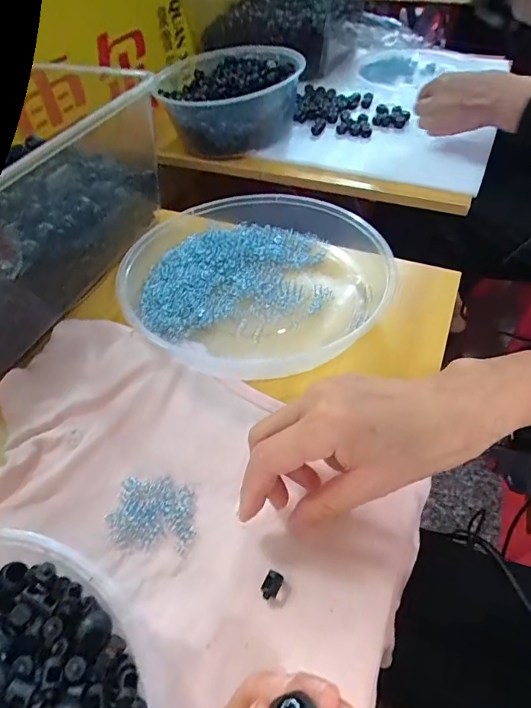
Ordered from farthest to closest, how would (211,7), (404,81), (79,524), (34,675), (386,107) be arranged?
1. (211,7)
2. (404,81)
3. (386,107)
4. (79,524)
5. (34,675)

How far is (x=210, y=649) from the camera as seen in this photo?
0.748 ft

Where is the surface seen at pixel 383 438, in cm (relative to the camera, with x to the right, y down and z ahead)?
(5.9, 4.2, 21.2)

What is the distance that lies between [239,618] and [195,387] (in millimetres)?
158

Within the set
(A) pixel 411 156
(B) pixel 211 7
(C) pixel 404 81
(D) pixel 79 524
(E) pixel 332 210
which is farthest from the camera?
(B) pixel 211 7

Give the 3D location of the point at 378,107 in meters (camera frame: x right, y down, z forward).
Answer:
(0.189, -0.412, 0.712)

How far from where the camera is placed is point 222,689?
0.217 m

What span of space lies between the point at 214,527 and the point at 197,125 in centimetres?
57.5

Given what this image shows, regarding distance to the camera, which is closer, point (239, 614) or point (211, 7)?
point (239, 614)

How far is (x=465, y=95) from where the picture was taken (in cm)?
53.2

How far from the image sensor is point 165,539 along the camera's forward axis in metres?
0.263

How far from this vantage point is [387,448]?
21.3 cm

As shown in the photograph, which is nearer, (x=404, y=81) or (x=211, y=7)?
(x=404, y=81)

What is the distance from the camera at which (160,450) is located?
0.304m

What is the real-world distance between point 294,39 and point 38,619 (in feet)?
2.999

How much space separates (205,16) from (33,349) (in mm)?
968

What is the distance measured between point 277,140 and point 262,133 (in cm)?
2.4

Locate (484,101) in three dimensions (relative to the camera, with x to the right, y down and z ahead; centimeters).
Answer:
(27.4, -31.6, 53.3)

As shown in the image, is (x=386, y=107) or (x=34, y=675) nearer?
(x=34, y=675)

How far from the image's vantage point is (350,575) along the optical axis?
24.5 centimetres

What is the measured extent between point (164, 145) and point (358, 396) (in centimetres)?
62.4

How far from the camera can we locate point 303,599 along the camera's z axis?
241mm

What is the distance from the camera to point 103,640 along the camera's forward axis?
8.53 inches
